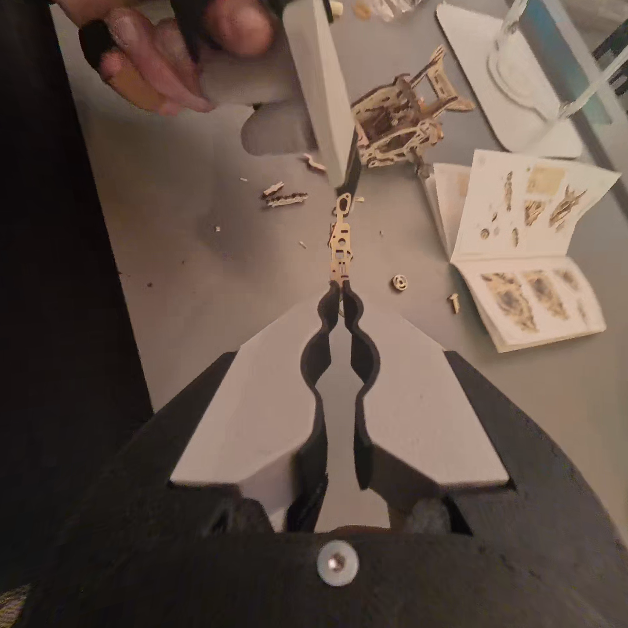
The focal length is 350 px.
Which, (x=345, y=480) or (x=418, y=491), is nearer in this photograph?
(x=418, y=491)

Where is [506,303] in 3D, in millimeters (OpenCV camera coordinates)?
(160, -9, 279)

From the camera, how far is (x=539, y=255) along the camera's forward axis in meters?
0.339

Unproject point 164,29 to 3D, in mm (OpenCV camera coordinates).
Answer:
(-64, -124, 162)

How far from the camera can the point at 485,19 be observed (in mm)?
460

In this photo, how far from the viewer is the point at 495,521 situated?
55mm

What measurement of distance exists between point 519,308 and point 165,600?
306 millimetres

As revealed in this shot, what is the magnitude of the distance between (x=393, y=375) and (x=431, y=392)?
10 millimetres

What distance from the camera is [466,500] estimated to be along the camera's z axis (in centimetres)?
5.9

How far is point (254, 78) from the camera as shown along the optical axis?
14.8 centimetres

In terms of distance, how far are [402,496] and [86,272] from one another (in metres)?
0.202

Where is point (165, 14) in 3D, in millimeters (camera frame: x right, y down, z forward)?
(-66, -137, 170)

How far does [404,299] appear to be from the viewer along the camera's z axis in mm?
267

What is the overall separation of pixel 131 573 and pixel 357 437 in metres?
0.044

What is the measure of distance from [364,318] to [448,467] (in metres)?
0.052

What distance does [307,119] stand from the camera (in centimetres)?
18.2

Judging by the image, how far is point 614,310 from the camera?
14.02 inches

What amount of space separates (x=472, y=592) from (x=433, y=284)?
258 millimetres

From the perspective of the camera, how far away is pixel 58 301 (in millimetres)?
194
